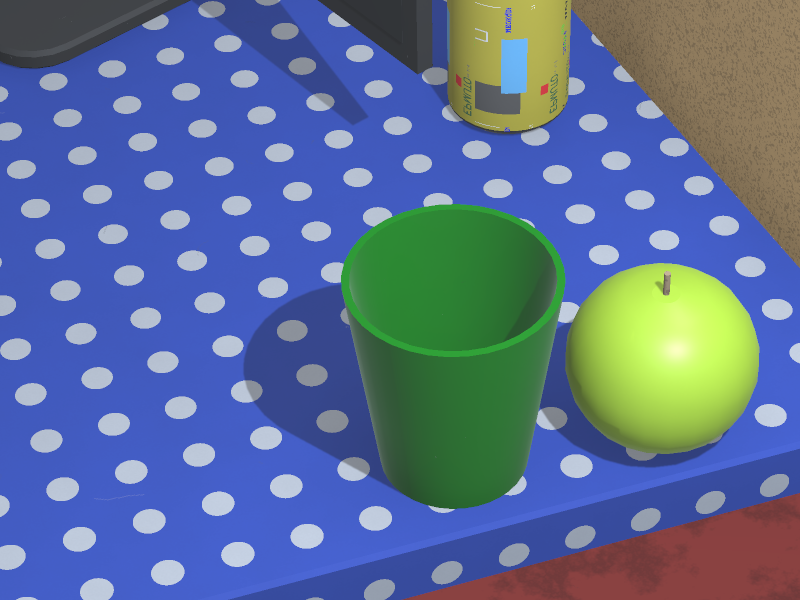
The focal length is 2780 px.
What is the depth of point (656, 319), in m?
1.027
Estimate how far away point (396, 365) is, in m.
0.990
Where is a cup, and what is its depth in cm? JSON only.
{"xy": [453, 302], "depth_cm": 105.9}
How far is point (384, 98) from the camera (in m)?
1.228
